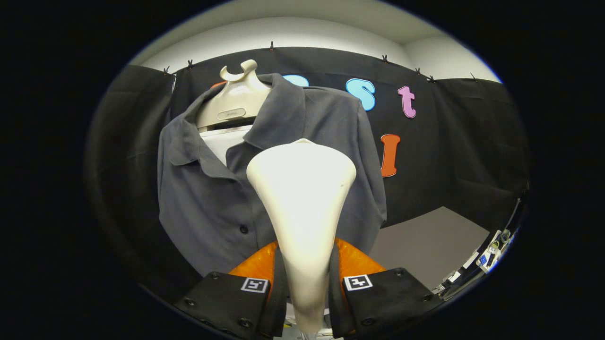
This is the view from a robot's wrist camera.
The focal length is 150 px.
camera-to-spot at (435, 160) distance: 1069 mm
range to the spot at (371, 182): 211 mm
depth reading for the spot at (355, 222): 214 mm
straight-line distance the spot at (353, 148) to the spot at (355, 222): 128 mm
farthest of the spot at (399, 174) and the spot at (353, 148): the spot at (399, 174)
